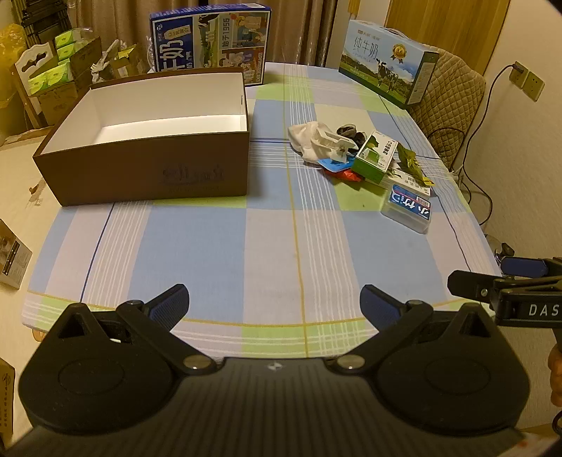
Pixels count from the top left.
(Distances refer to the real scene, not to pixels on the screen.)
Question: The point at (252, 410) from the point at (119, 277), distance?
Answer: ~0.323 meters.

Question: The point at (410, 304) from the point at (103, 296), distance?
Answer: ~0.339 meters.

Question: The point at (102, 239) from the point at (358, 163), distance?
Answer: ~0.418 meters.

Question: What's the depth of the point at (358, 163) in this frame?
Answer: ~0.408 meters.

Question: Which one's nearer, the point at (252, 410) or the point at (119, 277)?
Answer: The point at (252, 410).

